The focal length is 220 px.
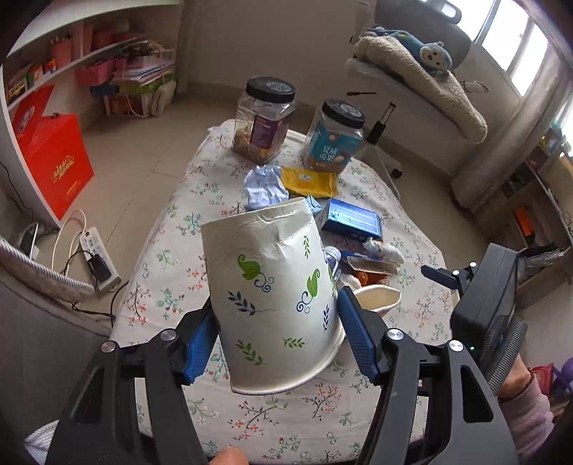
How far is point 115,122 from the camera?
0.81 m

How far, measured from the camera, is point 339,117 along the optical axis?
14.38 inches

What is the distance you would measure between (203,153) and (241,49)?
0.96 m

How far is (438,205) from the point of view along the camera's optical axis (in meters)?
1.13

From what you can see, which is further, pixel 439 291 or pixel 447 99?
pixel 447 99

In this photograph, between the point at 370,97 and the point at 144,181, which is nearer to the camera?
the point at 144,181

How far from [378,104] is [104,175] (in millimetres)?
1459

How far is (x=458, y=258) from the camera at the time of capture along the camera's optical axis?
0.93 metres

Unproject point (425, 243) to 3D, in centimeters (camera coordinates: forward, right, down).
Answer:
(46.4, 35.4, 1.6)

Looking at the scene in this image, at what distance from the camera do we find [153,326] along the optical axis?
233 millimetres

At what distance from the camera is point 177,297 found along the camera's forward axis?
0.27 m

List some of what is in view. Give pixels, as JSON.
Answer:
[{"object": "power strip", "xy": [89, 241]}]

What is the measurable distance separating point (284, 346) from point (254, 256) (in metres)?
0.04

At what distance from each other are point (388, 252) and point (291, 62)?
1.15 metres

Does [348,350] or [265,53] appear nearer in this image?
[348,350]

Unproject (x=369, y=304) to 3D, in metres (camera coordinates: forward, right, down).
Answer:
(0.241, 0.105, 0.081)

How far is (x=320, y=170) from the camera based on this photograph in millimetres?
472

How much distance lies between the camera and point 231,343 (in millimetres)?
91
